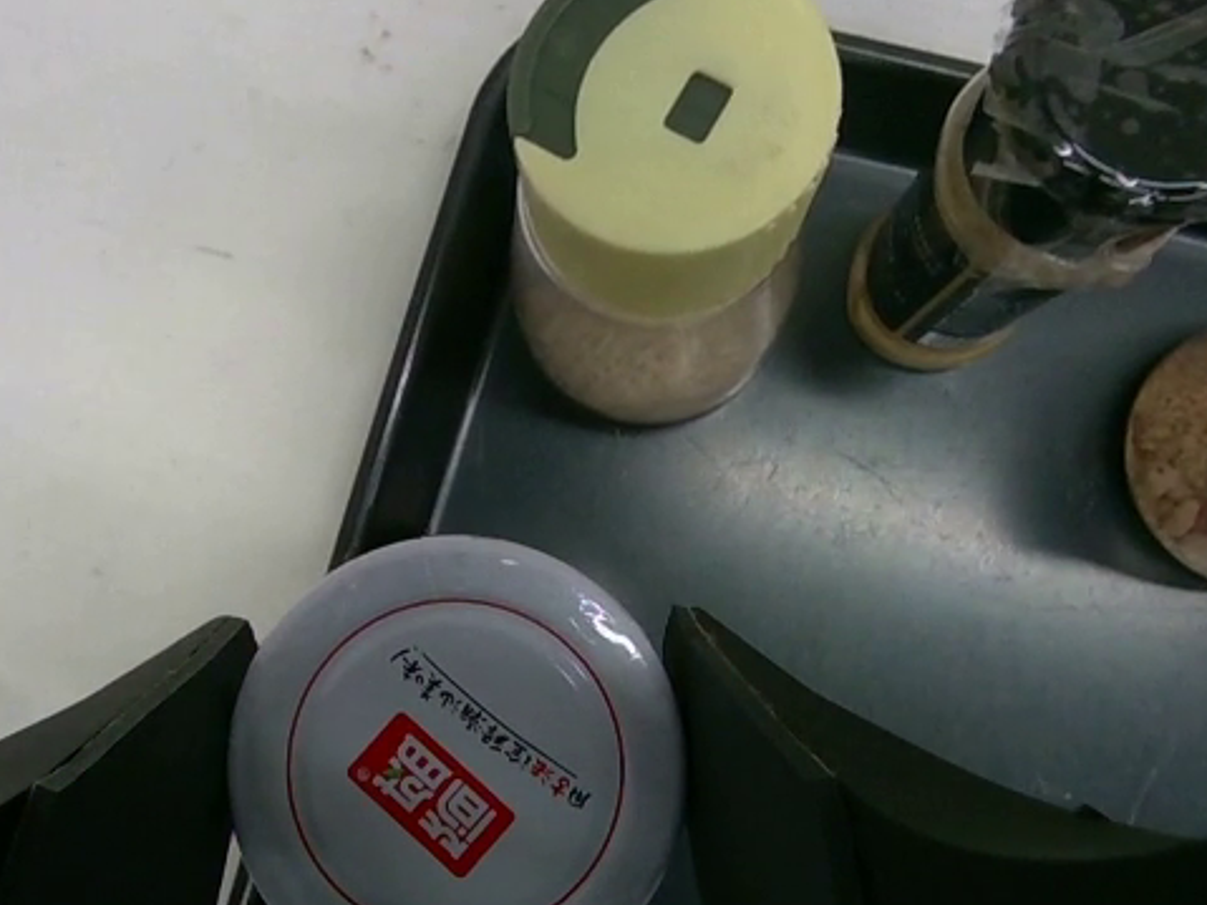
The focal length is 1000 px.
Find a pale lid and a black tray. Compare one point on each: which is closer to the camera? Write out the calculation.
Pale lid: pixel (676, 71), depth: about 13.8 cm
Black tray: pixel (928, 543), depth: about 23.2 cm
Depths: 13.8 < 23.2
Closer: pale lid
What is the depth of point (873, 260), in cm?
21.9
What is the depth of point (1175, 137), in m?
0.131
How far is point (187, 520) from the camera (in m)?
0.255
